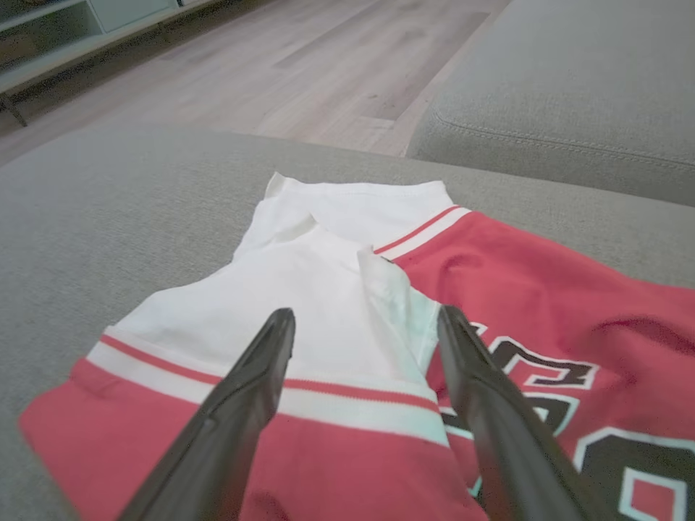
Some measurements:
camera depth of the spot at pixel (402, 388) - 0.125 m
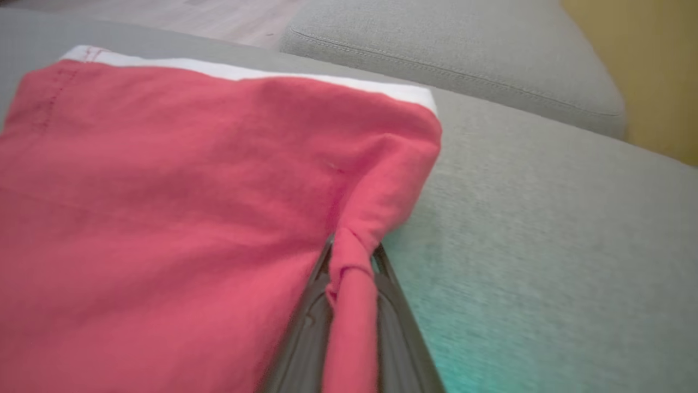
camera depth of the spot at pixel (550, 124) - 0.234 m
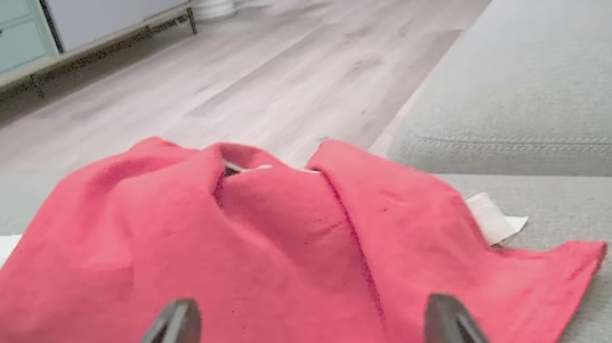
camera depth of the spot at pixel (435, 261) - 0.235 m
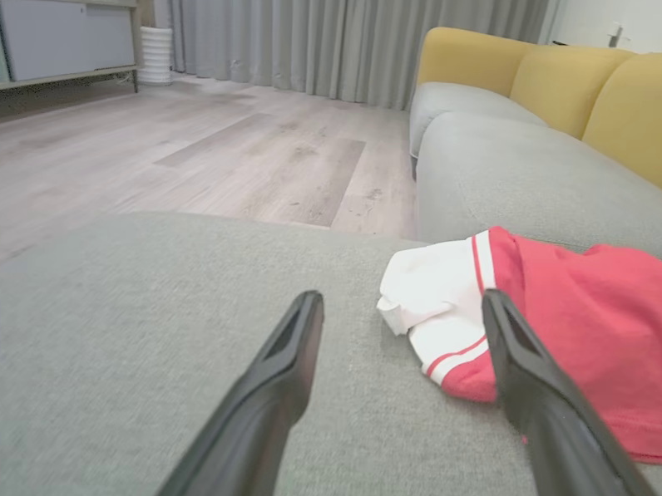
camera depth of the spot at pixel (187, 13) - 3.426 m
